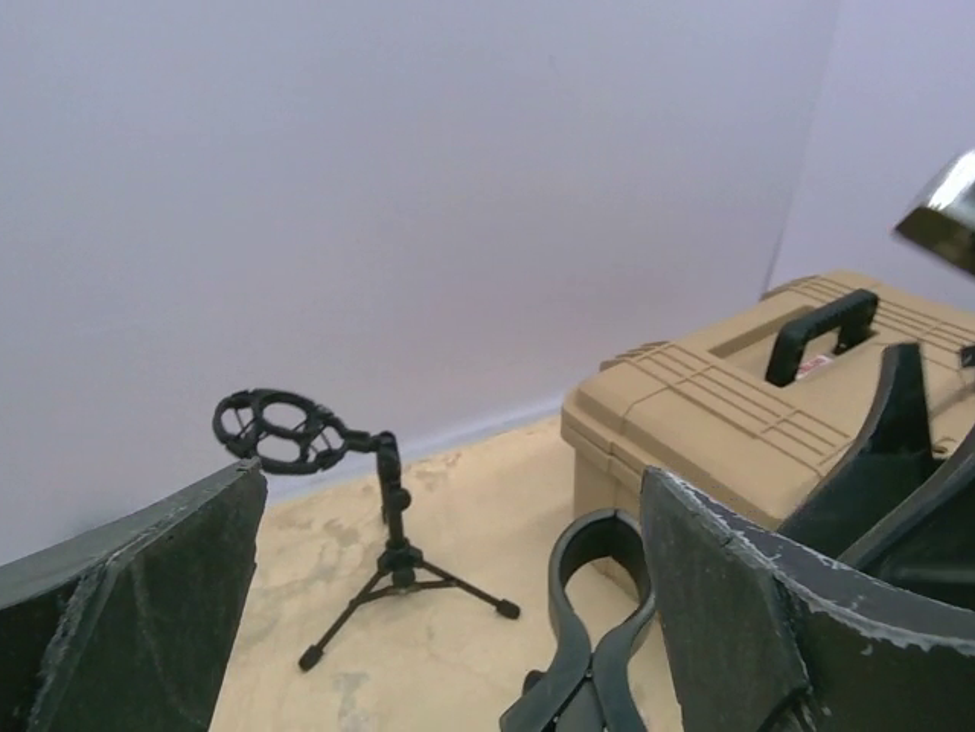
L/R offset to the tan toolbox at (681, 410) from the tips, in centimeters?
right 16.5 centimeters

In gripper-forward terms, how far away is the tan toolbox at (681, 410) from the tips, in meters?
about 0.248 meters

